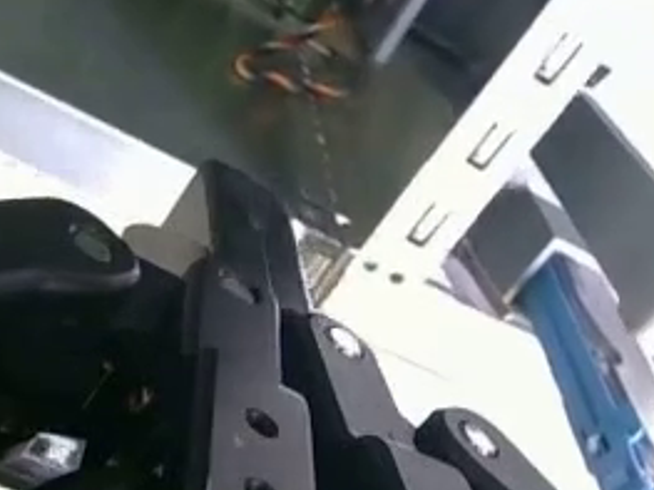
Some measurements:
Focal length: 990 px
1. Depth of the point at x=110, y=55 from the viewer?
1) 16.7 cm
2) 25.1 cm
2)
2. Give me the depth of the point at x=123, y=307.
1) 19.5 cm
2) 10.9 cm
2)
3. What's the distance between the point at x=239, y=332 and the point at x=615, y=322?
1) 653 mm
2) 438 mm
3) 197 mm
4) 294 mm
4)
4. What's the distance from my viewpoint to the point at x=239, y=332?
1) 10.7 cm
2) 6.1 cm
1)
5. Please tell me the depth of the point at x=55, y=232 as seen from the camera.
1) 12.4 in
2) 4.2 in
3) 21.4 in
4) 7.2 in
2)
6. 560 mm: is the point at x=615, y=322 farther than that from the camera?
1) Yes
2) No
2)
